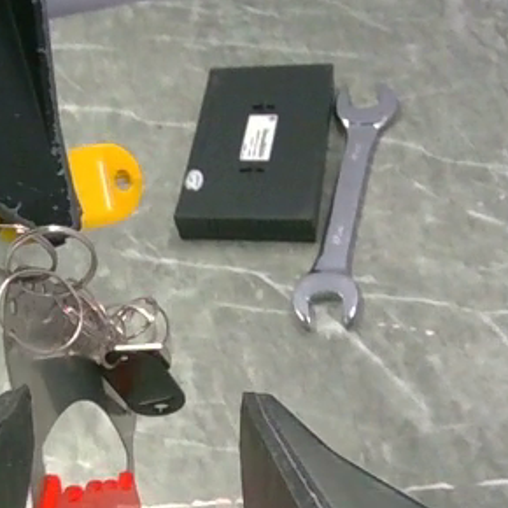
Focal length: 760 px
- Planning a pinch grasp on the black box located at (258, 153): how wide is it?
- 10.1 cm
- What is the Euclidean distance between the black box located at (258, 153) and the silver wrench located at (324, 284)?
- 11.9 cm
